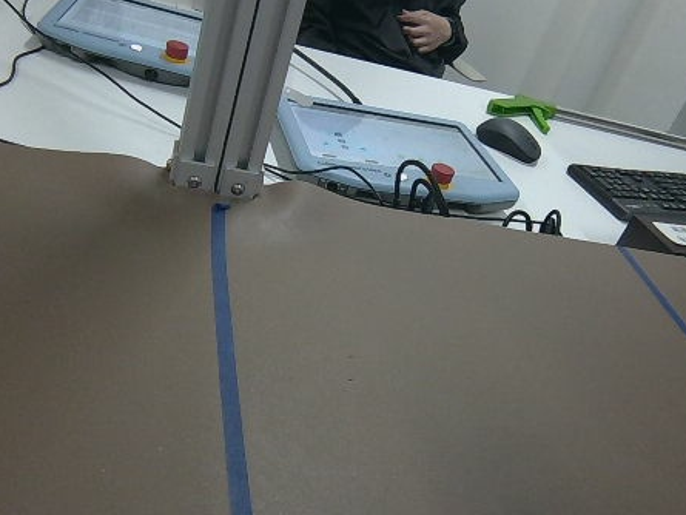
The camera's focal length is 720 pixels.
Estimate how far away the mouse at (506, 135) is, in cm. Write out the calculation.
True span ≈ 10.1 cm
Endpoints: (481, 123), (539, 151)
Span in pixels = √((539 - 481)² + (151 - 123)²) = 64 px
Distance = focal length · true span / span in pixels = 720 · 10.1 / 64 = 113.6 cm
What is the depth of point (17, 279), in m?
0.414
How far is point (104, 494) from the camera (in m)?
0.322
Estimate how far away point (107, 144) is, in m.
0.776
